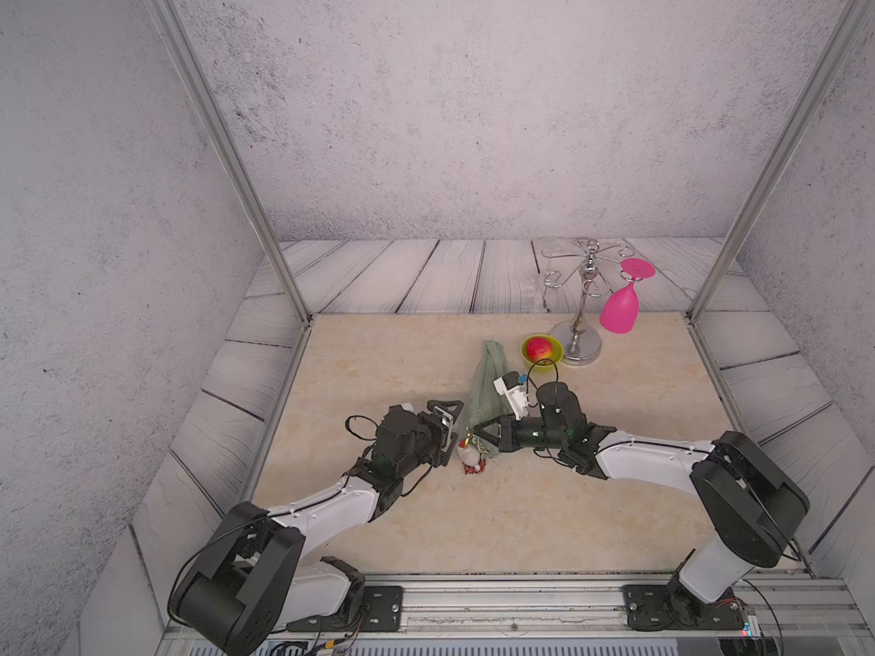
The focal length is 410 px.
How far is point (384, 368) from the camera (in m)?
1.112
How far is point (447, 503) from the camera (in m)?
0.881
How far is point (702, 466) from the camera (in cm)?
48.9
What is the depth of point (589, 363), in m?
1.117
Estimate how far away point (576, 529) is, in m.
0.842
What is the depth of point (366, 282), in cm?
119.0
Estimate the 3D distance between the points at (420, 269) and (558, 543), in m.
0.759
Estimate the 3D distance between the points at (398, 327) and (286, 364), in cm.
33.5
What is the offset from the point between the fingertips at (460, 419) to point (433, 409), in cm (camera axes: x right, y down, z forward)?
-4.9, -3.4, -8.0
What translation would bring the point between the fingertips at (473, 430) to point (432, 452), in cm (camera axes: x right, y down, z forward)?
-7.5, 2.9, -6.2
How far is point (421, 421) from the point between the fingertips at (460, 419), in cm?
10.8
